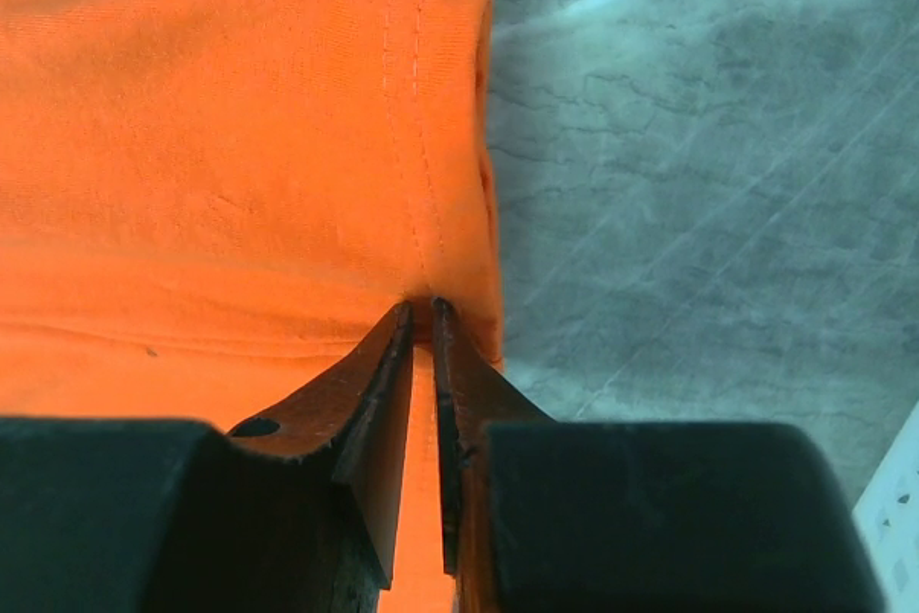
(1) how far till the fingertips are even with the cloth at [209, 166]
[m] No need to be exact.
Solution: 0.02
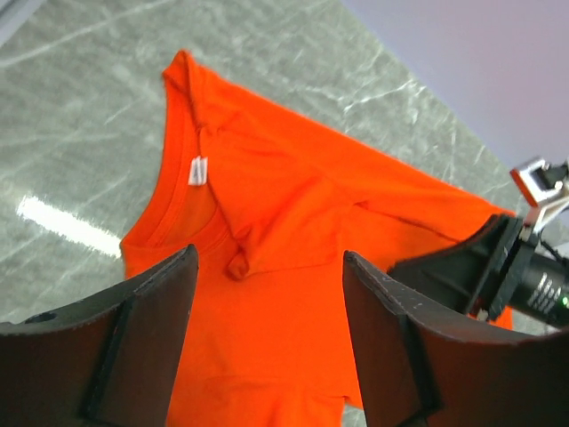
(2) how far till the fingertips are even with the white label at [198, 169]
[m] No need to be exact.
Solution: 0.17
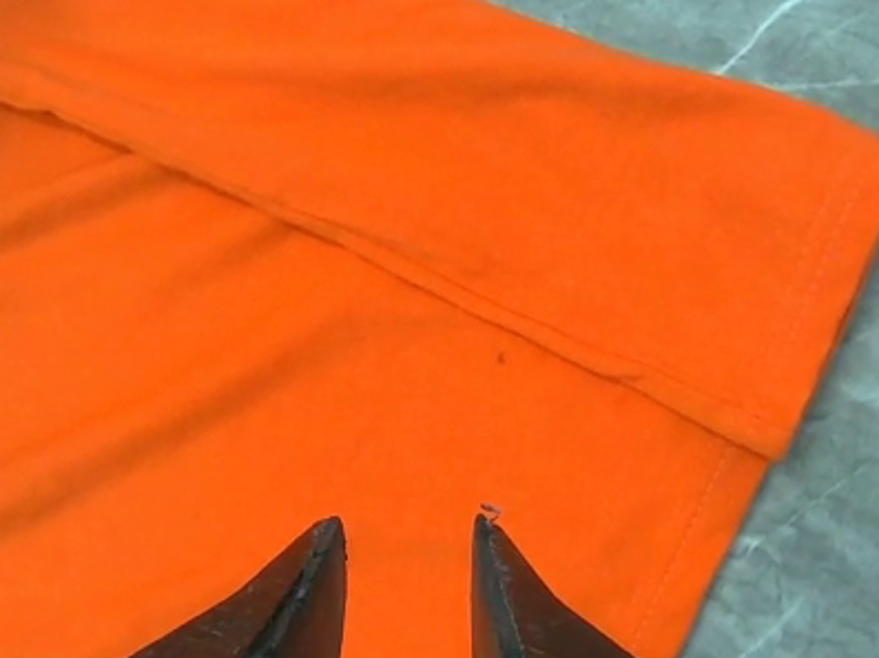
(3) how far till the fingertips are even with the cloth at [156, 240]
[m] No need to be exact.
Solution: 0.17
